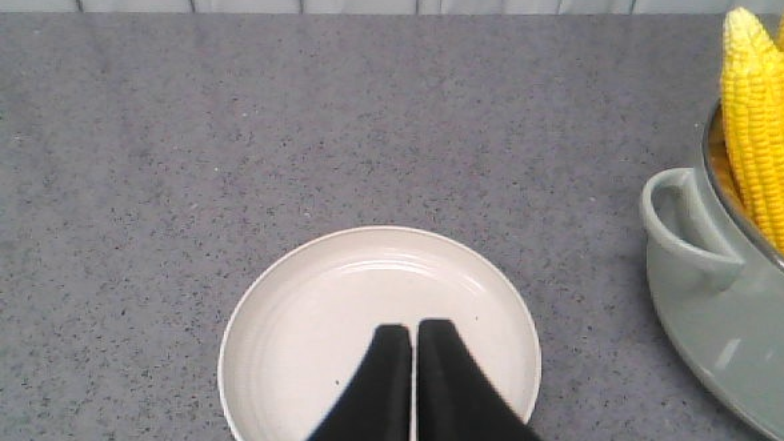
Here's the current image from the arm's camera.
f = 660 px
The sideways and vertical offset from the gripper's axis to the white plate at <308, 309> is 3 in to the left and 6 in down.
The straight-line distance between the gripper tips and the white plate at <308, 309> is 13 in.
